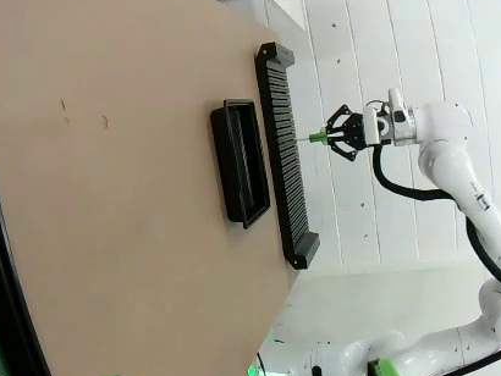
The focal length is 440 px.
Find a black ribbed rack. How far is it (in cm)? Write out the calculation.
Position in the image: (275, 57)
Edges: (272, 42), (303, 267)
Span in the image = √((303 - 272)² + (267 - 42)²) = 227 px
Actual span ≈ 47.7 cm
Depth = focal length · actual span / span in the image = 440 · 47.7 / 227 = 92.5 cm
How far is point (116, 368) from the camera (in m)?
0.37
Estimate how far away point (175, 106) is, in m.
0.51
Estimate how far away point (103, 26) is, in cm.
37.1
